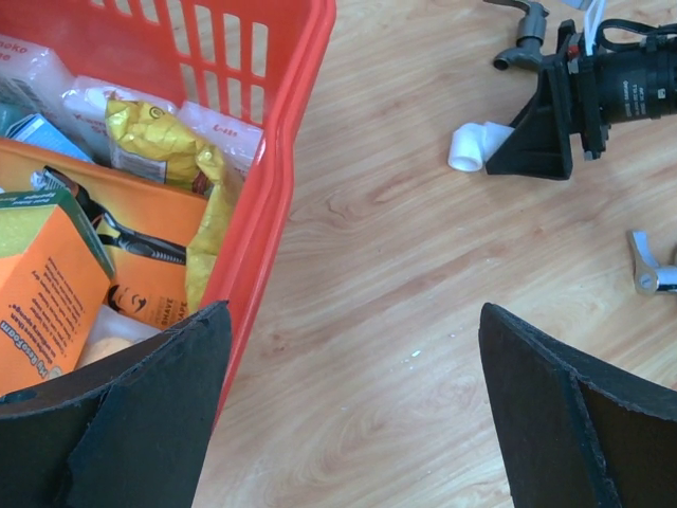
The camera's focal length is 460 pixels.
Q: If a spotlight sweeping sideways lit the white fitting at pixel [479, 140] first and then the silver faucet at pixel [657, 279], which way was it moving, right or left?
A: right
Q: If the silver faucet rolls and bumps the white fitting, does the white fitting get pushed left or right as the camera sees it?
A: left
